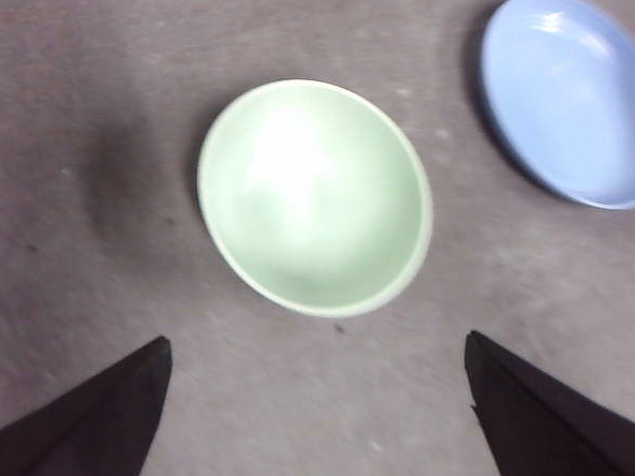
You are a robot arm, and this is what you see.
The range from the camera to the plate @ (575, 97) is 17 inches.
The distance between the lens and the bowl @ (315, 196) is 13 inches.
The depth at the surface at (11, 271) is 10 inches.
Comparing the surface at (453, 138) with the surface at (246, 444), the object at greater depth is the surface at (453, 138).
Along the camera's viewing axis, the surface at (293, 155) is 13 inches out.
By my estimate, the surface at (75, 135) is 11 inches from the camera.
From the bowl @ (315, 196) to the plate @ (575, 97) it is 11 inches.
Relative to the camera, the surface at (416, 232) sits at a depth of 12 inches.
